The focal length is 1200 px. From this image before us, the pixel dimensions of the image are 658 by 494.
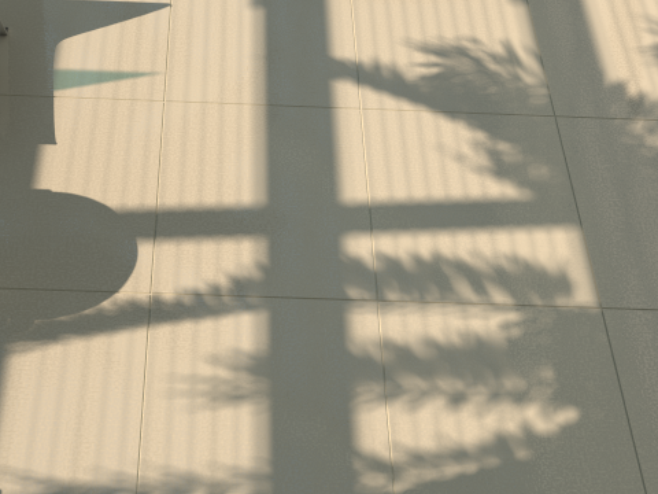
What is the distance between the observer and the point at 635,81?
558 centimetres

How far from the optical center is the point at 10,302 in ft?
13.9

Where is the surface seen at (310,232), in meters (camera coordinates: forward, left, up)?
(4.66, 0.07, 0.05)

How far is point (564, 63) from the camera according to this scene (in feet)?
18.5

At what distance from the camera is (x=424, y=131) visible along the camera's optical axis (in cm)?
519

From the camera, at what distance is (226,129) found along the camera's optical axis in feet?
16.7

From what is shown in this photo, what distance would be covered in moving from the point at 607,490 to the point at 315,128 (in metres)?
2.03

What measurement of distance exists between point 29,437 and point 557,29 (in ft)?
10.6

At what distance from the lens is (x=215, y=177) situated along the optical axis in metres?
4.85

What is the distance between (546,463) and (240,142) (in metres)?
1.90

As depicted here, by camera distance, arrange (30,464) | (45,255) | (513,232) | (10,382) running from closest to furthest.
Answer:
(30,464) → (10,382) → (45,255) → (513,232)

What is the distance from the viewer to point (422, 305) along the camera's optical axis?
14.5 ft

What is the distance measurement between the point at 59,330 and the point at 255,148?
1246 millimetres

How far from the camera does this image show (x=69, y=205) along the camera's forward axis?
15.3 feet

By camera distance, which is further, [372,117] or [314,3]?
[314,3]

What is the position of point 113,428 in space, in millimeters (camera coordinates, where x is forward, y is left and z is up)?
(3858, 706, -582)

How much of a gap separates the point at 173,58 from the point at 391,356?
1.90m

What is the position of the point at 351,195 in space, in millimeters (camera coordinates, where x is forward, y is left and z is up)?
(4843, -85, 191)

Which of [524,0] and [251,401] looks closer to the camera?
[251,401]

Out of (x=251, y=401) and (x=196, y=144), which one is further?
(x=196, y=144)

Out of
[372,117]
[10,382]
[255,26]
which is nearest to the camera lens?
[10,382]

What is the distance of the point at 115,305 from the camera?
14.0 feet

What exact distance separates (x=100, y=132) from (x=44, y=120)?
9.6 inches
